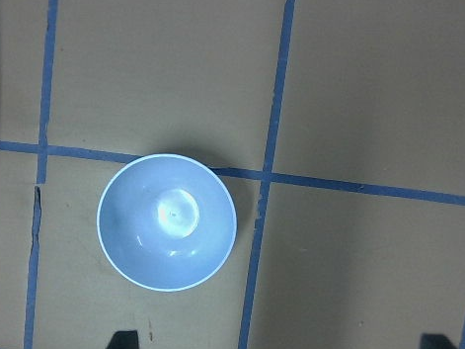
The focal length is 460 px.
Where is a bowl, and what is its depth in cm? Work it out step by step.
Location: (166, 213)
Endpoints: (97, 222), (236, 222)
Span in the image = 236 - 97 = 139 px
Real span ≈ 13.5 cm
Distance = focal length * real span / span in the image = 460 * 13.5 / 139 = 44.7 cm
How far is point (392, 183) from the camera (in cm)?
48.0
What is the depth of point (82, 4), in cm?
46.6
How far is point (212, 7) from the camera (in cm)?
46.1
